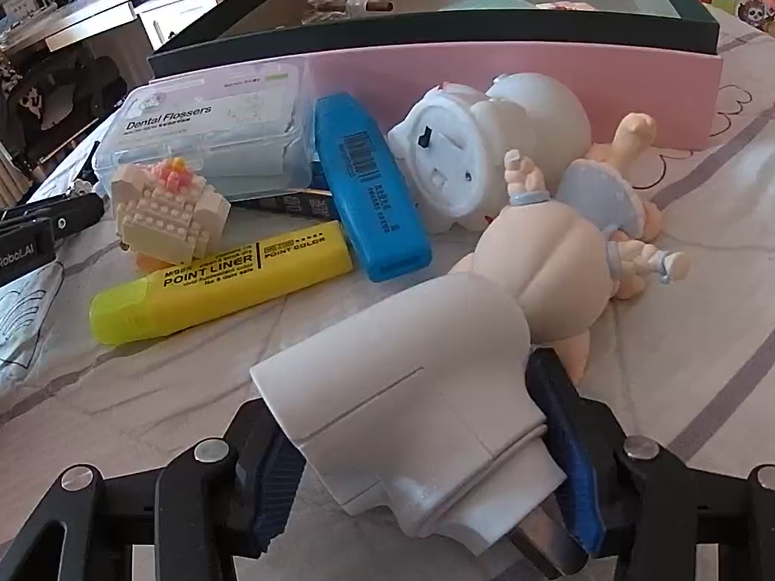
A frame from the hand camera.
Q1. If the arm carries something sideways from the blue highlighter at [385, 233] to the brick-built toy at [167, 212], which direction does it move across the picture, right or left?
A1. left

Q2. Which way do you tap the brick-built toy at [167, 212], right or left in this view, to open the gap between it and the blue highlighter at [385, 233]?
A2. left

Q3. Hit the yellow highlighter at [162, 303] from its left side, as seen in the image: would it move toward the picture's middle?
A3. yes

